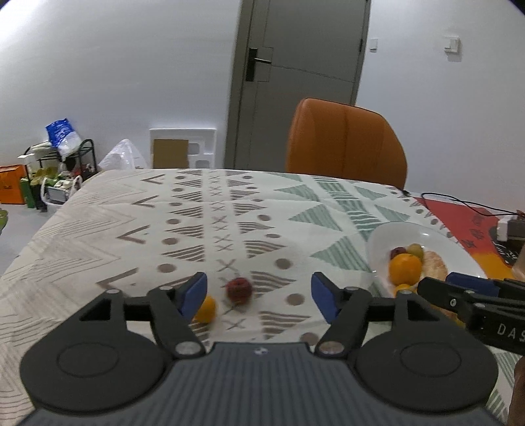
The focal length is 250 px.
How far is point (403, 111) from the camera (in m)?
1.104
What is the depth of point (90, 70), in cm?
115.8
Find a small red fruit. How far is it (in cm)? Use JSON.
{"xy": [239, 290], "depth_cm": 21.8}
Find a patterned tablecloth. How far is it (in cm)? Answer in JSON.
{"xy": [197, 213], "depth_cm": 34.4}
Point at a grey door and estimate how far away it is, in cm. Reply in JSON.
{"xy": [302, 82], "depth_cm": 147.3}
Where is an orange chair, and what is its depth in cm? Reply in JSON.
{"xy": [345, 144], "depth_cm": 77.4}
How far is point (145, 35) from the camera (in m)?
1.126
